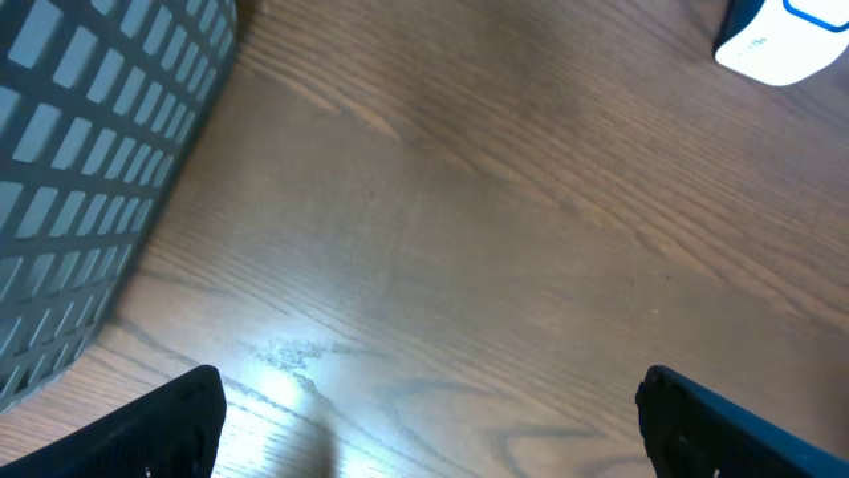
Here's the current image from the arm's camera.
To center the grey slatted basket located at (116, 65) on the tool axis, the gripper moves 15.5 centimetres left and 5.7 centimetres up.
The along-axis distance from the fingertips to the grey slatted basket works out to 15.9 centimetres.
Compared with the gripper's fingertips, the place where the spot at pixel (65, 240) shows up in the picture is higher.
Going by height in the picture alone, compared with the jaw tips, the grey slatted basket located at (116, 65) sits higher.
